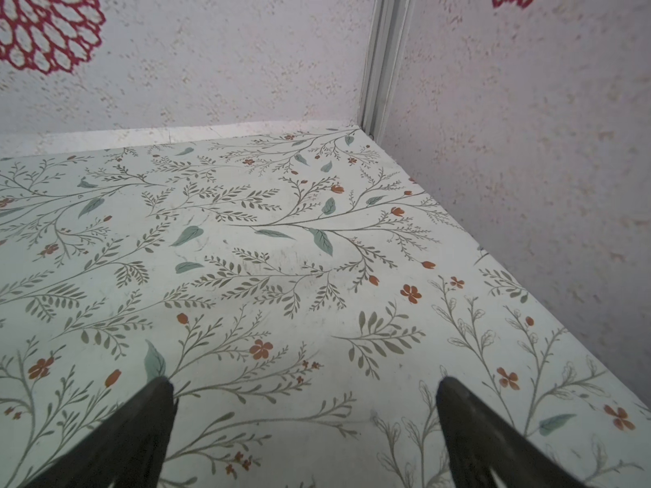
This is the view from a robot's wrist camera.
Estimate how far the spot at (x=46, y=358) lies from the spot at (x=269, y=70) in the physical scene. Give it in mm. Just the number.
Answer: 422
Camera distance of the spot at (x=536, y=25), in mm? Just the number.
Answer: 258
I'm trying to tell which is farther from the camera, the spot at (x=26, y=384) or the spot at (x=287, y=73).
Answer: spot at (x=287, y=73)
